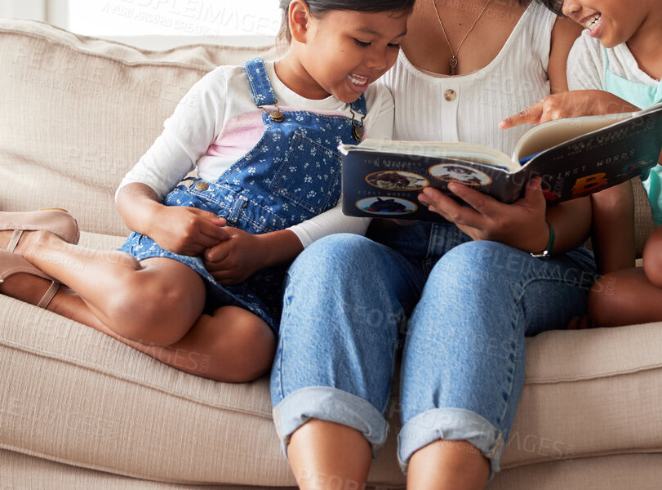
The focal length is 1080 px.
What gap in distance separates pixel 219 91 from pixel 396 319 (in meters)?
0.51

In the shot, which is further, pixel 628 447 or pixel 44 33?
pixel 44 33

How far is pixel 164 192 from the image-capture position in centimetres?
165

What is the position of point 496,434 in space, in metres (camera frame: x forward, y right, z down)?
(1.23, 0.19, 0.22)

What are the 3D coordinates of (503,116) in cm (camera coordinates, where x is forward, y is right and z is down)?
(165, 27, -20)

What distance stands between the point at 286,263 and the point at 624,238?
1.66ft

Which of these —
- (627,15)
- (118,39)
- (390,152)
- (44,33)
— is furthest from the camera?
(118,39)

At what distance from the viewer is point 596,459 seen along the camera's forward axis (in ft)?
4.31

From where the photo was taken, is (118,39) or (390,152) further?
(118,39)

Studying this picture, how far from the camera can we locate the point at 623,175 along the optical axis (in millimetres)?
1320

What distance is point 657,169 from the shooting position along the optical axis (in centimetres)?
162

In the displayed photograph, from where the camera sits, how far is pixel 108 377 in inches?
54.3

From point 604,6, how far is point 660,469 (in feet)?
2.20

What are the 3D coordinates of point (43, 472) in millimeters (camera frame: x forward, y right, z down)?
(1413, -359, 286)

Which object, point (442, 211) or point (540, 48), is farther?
point (540, 48)

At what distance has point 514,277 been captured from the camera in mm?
1354

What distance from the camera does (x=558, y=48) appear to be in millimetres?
1672

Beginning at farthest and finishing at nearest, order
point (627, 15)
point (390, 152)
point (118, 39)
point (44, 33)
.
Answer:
point (118, 39)
point (44, 33)
point (627, 15)
point (390, 152)

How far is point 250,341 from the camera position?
1.40 metres

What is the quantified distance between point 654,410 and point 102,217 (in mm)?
1046

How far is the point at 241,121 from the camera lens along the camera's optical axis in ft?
5.36

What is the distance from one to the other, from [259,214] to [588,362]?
1.77 feet

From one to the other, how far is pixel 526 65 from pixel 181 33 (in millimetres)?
1375
